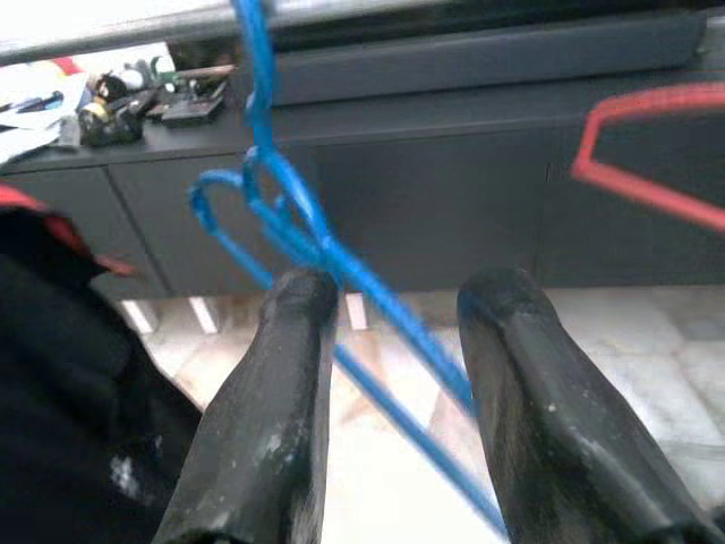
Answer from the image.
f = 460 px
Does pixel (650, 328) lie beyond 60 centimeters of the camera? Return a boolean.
True
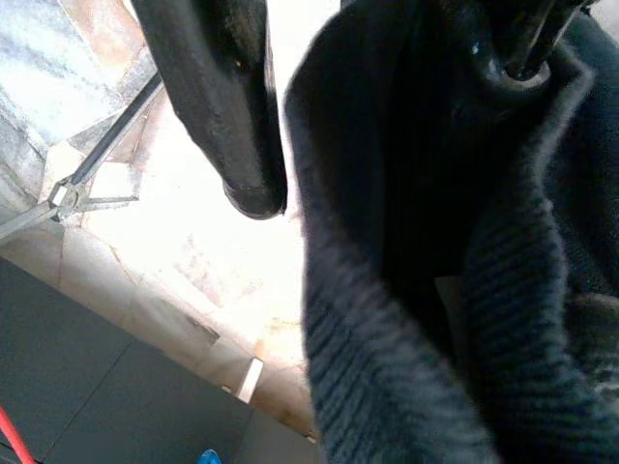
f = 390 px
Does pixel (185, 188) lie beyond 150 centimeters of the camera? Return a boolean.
False
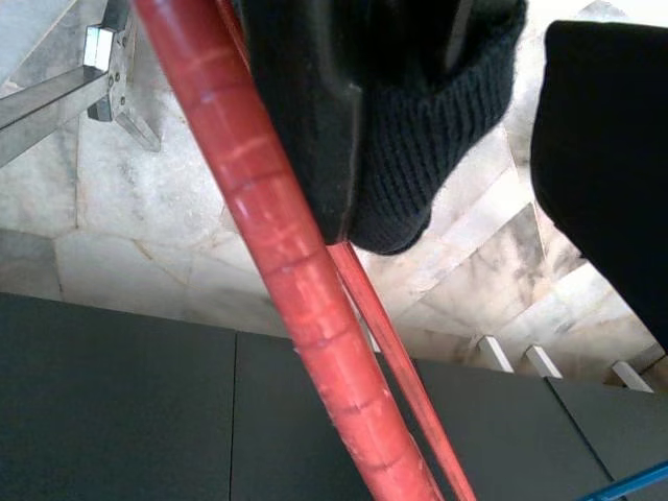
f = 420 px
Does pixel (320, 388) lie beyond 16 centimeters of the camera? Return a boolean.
False
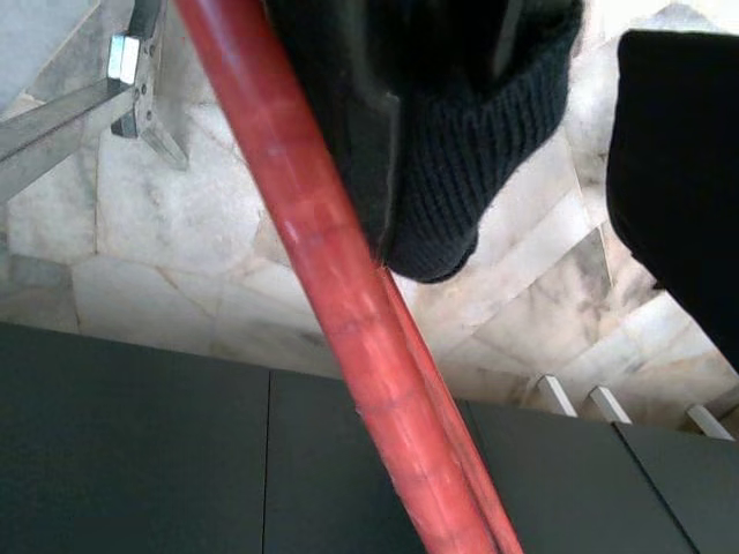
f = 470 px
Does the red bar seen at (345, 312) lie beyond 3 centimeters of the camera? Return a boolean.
True
